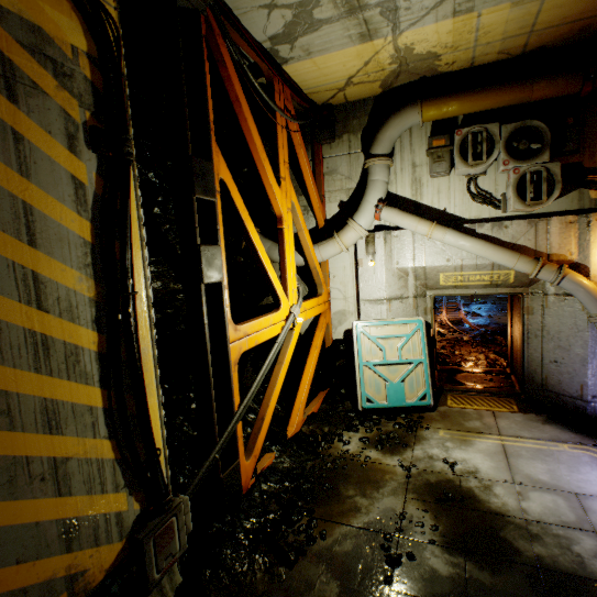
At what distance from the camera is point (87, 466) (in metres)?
2.96

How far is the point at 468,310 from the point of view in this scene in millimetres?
18679

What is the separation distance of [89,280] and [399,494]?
4952 millimetres

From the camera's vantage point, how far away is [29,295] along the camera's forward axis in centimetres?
257

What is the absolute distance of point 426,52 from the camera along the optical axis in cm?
633

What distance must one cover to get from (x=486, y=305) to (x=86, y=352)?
69.4 feet

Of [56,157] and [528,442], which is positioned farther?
[528,442]

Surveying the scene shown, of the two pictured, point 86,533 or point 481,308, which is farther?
point 481,308

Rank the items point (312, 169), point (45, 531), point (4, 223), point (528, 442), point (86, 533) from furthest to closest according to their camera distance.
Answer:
point (312, 169) → point (528, 442) → point (86, 533) → point (45, 531) → point (4, 223)

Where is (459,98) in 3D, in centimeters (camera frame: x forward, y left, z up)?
(680, -318, 395)

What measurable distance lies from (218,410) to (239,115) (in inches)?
172

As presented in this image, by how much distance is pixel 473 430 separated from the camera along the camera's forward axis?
6.80 m

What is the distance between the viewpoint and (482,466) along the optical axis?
5661mm

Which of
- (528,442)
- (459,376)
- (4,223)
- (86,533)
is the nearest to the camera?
(4,223)

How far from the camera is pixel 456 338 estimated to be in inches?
512

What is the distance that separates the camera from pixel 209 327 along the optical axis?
4684 millimetres

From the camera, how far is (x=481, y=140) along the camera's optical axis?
6.91 metres

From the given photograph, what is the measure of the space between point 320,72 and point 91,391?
22.4ft

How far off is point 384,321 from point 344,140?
4459 mm

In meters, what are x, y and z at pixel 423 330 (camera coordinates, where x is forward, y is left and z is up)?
(7.90, -2.86, -0.72)

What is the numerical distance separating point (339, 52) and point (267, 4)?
5.61 ft

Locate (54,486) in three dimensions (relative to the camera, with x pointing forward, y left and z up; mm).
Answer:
(2720, 1828, -1412)

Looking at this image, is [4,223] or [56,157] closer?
[4,223]
